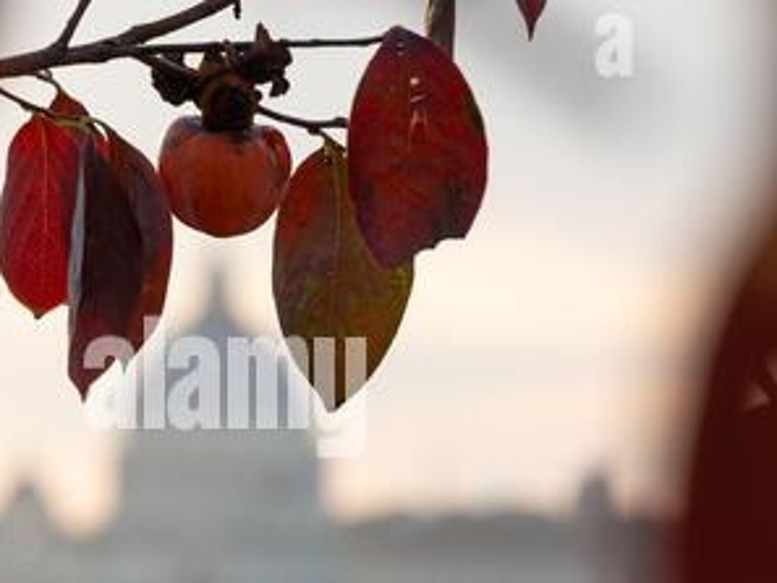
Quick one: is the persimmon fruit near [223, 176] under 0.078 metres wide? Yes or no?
Yes.
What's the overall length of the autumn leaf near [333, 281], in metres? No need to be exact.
0.1 metres.
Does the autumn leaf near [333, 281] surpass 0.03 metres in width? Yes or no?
Yes.
